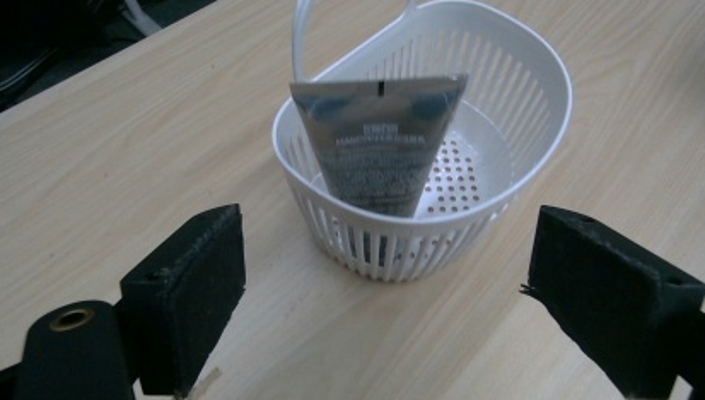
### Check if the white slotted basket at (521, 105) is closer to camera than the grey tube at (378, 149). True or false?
false

